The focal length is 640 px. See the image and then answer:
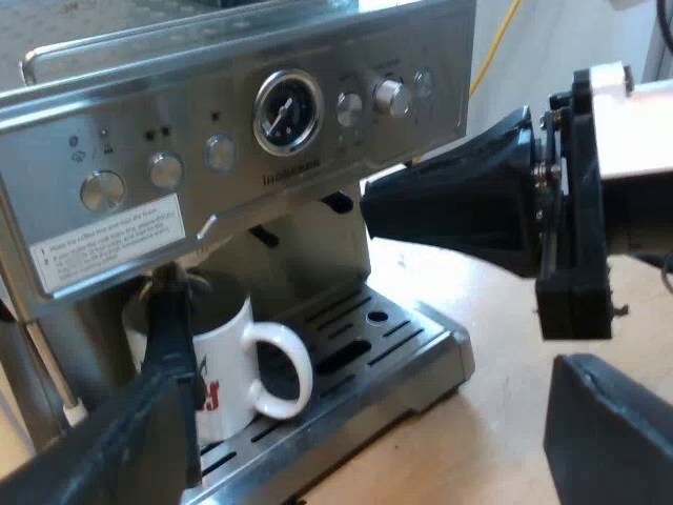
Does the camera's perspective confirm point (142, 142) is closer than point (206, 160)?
Yes

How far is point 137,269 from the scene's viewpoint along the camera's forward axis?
0.31 meters

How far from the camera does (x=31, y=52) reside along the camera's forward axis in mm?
250

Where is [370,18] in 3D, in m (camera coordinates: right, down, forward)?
(0.014, -0.135, 0.347)

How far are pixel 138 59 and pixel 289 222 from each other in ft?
0.81

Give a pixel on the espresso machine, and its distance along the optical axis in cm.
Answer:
(189, 105), 29.3 cm

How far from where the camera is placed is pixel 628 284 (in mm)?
680

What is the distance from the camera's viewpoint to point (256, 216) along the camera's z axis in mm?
346

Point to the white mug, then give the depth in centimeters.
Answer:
(226, 363), 40.4 centimeters

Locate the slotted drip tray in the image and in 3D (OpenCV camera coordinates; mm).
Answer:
[421,347], at (61, 64, 513)

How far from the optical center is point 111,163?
27.8 cm

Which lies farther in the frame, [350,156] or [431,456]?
[431,456]

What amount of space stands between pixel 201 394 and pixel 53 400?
0.604ft

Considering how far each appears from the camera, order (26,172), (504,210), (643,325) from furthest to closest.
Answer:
(643,325) > (26,172) > (504,210)

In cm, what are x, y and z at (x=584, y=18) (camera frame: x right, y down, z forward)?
(47.5, -49.8, 128.0)

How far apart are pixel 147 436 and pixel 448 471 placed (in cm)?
41.7

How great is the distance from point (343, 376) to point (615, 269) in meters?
0.38

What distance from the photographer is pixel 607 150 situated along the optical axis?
206 millimetres

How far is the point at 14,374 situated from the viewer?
1.352 ft

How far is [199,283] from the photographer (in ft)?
1.35
